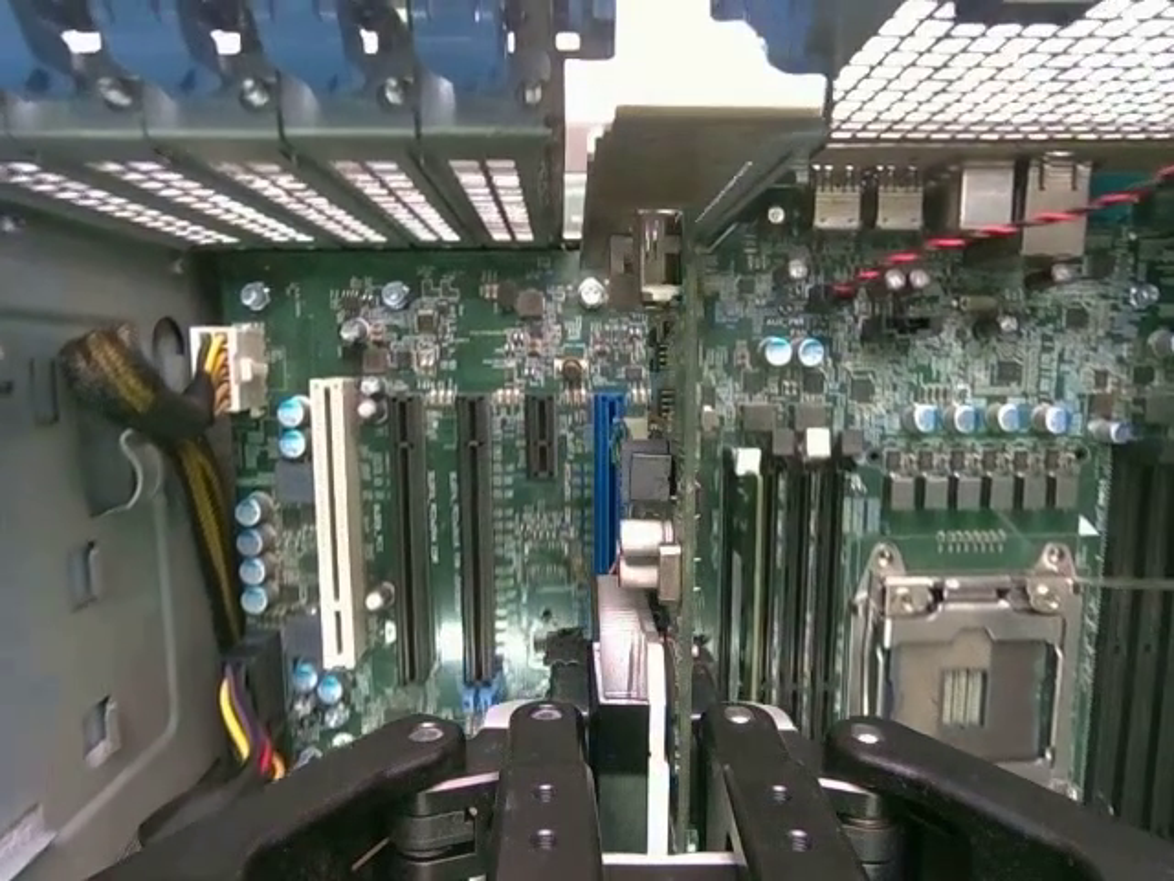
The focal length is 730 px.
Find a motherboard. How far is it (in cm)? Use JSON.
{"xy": [910, 412], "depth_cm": 22.0}
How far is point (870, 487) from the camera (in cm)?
22.6
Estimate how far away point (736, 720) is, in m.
0.11
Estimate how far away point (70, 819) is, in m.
0.16
